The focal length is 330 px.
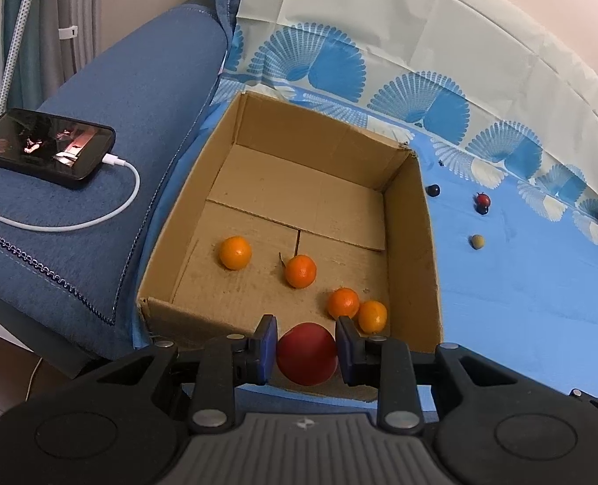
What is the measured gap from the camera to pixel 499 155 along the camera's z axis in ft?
2.559

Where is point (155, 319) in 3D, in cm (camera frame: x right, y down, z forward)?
(-12.2, 6.5, 25.4)

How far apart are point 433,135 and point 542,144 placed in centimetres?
37.2

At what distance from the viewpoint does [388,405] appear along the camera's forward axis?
0.211 ft

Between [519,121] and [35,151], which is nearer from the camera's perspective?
[35,151]

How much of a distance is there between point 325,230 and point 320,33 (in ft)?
1.477

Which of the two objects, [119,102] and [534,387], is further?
[119,102]

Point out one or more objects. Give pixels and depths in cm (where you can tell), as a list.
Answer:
- dark berry (432, 190)
- red berry (483, 200): 64.4 cm
- phone (46, 148): 23.3 cm
- blue cloth (528, 293): 55.1 cm
- olive-coloured fruit (476, 242): 57.4 cm
- red fruit (307, 353): 13.8 cm

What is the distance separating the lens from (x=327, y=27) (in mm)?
589

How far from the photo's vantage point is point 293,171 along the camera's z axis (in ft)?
1.686

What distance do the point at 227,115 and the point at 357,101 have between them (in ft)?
1.373

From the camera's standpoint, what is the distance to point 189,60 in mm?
456

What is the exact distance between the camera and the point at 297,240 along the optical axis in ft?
1.459

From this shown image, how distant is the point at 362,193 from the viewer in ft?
1.746

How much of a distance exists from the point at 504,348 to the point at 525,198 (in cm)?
51.1

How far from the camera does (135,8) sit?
27.28 inches

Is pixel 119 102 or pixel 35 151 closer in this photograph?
pixel 35 151

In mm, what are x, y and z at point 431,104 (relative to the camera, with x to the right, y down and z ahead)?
(322, -339, 703)
